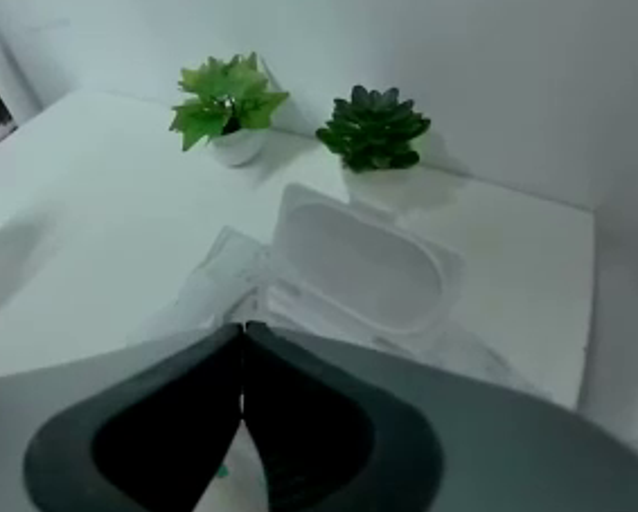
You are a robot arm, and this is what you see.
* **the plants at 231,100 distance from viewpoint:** 24.6 cm
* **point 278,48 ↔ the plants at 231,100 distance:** 6.5 cm
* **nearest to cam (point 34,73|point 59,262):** point 59,262
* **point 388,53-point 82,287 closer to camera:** point 388,53
